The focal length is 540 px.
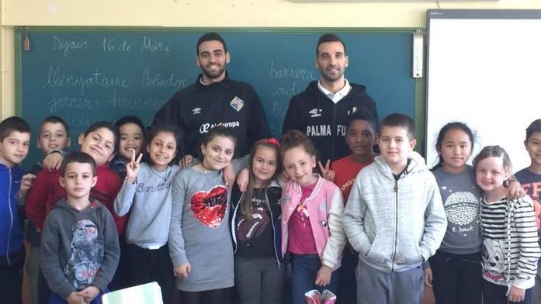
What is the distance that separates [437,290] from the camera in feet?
9.05

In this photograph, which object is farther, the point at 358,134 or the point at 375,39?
the point at 375,39

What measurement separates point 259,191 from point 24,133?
1.32 m

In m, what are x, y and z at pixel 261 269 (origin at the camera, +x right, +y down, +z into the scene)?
(-0.04, 0.60, 2.74)

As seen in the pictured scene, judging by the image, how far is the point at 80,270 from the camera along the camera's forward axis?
251 cm

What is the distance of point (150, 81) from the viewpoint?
3.52 meters

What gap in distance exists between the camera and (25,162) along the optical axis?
3.56 meters

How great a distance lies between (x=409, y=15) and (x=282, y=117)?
3.36 ft

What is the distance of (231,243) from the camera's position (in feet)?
8.95

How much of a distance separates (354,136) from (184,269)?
1.10 m

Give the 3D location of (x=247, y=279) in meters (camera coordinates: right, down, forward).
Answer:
(-0.11, 0.65, 2.74)

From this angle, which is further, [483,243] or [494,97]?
[494,97]

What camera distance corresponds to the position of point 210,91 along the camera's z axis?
3.18 m

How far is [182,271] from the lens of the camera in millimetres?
2648

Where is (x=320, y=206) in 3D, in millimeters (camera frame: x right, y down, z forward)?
(251, 272, 2681)

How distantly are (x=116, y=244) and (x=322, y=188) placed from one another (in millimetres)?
1041

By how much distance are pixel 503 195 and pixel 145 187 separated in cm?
177

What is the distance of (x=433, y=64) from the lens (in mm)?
3337

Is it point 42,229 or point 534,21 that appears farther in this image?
point 534,21

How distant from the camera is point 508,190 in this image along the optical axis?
262 centimetres

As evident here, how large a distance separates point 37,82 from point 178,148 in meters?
1.33
